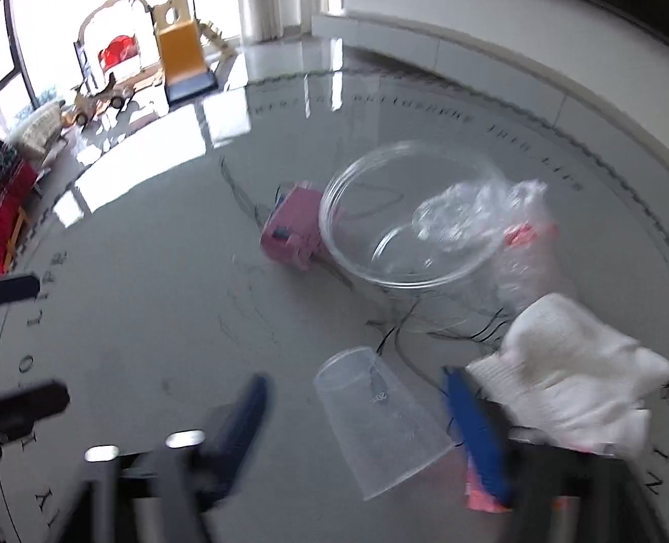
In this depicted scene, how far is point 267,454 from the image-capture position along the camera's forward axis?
0.400ft

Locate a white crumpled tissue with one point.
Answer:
[571,361]

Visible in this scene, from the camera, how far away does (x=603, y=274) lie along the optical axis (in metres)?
0.177

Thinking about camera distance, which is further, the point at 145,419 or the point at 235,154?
the point at 235,154

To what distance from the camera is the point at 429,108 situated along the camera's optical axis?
32.8 centimetres

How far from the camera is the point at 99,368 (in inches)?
5.74

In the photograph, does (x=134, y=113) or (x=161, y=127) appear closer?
(x=161, y=127)

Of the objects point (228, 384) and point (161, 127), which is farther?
point (161, 127)

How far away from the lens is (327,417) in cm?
13.3

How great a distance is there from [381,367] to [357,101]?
314 mm

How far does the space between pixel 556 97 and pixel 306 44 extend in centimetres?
235.3

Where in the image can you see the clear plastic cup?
(383, 432)

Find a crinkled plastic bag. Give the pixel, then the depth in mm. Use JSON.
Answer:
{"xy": [525, 239], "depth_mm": 137}

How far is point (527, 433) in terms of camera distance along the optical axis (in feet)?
0.215

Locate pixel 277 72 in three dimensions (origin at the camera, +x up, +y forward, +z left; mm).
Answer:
(1276, 1688, 384)

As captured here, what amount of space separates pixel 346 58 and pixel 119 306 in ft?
7.618

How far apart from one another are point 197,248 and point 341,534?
0.617ft

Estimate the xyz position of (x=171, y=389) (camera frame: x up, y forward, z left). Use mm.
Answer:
(-60, 140, 87)

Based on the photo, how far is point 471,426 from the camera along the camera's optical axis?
0.252 feet

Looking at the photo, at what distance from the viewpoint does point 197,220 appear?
0.216m
